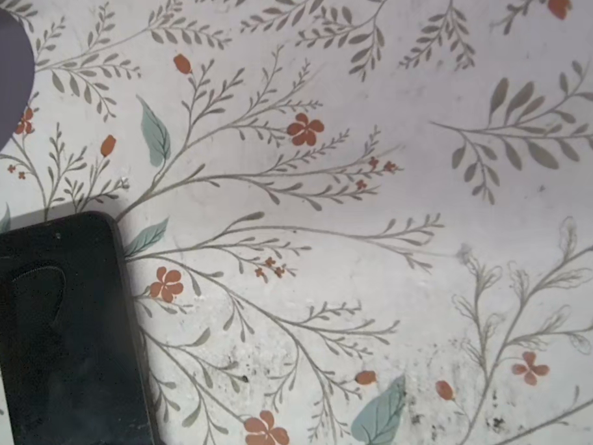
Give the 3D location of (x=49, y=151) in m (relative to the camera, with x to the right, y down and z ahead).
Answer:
(-0.121, -0.033, 0.194)

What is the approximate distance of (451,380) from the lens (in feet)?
0.650

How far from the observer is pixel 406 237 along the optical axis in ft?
0.655

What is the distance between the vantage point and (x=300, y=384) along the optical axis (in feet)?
0.640

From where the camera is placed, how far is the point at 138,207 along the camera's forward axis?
0.195 m

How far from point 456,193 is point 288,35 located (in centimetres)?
9.5

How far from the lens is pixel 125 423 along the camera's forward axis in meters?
0.182

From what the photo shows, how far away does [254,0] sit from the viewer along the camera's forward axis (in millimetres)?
201

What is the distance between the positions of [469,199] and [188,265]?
0.397ft

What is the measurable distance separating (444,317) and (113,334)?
14.2 centimetres

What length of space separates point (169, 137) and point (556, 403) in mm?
189

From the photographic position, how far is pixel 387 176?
7.88 inches

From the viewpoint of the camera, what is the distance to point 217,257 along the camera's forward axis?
0.642 feet

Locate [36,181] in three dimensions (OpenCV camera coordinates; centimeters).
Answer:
(-12.8, -1.9, 19.3)

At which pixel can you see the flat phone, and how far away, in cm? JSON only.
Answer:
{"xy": [69, 352], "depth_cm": 18.2}
